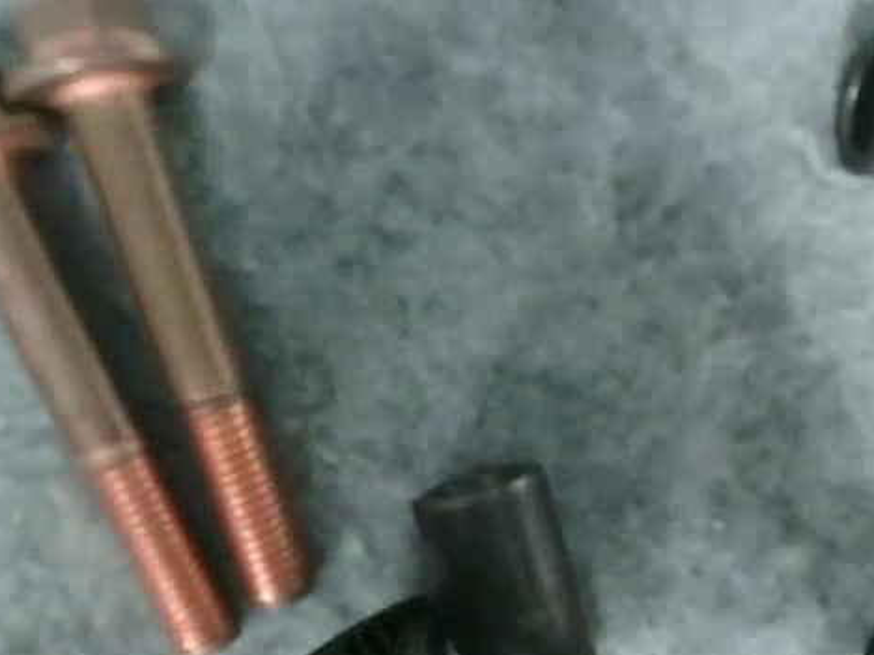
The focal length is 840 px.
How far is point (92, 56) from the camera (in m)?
0.093
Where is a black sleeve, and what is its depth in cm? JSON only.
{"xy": [510, 609], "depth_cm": 10.8}
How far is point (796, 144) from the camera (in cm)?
11.2
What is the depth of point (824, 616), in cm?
12.4
